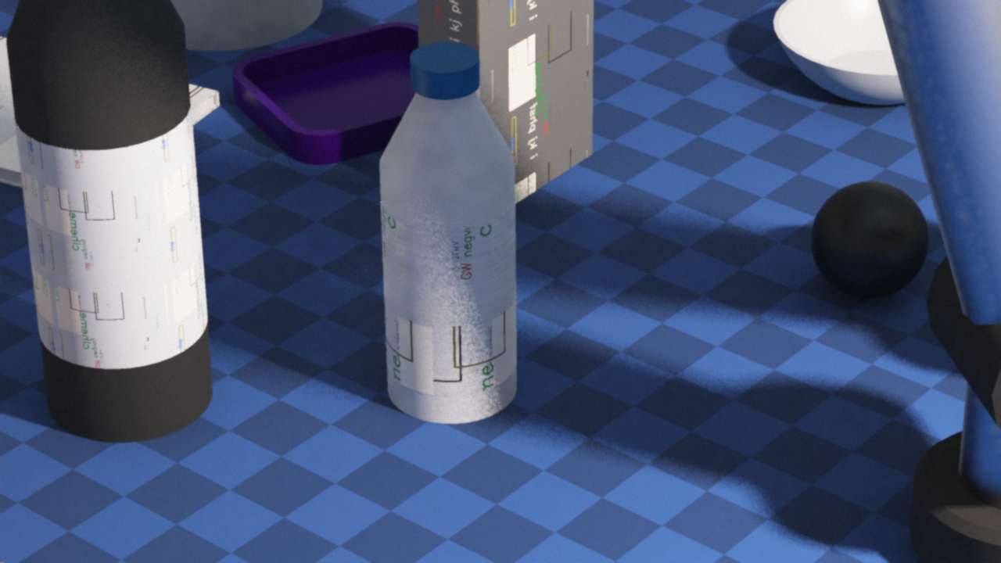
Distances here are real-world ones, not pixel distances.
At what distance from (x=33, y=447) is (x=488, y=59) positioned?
30.1cm

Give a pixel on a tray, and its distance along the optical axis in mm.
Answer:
(331,92), 1530 mm

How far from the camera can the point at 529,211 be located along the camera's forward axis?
142.1 centimetres

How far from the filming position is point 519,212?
1.420 m

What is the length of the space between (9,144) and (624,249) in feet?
1.110

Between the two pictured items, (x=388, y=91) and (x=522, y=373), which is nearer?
(x=522, y=373)

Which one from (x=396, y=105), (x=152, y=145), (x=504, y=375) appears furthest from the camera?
(x=396, y=105)

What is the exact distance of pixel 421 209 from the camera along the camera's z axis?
120.1 centimetres

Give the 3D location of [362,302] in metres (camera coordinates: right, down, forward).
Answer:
(-0.067, 0.010, 1.347)

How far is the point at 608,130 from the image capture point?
149.5 centimetres

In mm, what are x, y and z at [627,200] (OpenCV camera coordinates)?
(66, -42, 1430)

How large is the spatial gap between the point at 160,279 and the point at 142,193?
45 mm

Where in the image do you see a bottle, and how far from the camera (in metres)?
(449,246), 1.208 metres

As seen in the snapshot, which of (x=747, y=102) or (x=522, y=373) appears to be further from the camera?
(x=747, y=102)

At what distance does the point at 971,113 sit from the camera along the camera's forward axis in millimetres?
1027

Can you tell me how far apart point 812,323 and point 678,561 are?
0.202 meters

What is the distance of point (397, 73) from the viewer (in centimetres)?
154.9

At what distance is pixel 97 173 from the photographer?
117.3cm

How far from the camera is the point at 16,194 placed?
144.2cm
